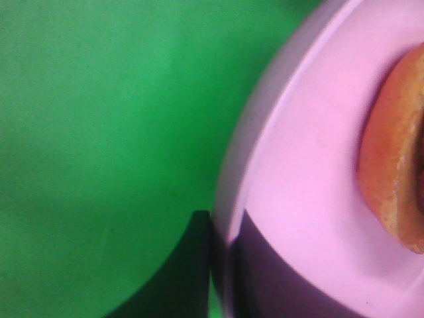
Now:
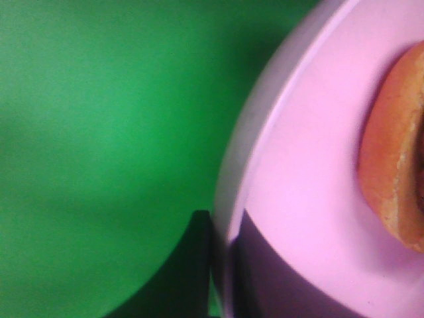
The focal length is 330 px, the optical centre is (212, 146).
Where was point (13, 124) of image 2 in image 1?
hidden
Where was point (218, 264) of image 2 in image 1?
on the gripper
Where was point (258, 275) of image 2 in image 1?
on the gripper
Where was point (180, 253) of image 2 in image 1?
on the gripper
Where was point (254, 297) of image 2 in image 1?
on the gripper
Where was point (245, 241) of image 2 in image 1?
on the gripper
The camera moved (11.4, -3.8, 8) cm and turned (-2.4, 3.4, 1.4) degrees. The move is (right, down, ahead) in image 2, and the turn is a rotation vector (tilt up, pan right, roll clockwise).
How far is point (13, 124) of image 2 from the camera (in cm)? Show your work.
In image 1: hidden, so can't triangulate
Estimated depth ~ 15.3 cm
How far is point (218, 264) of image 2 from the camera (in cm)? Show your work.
In image 1: it moves with the camera, so can't triangulate
Estimated depth ~ 10.2 cm
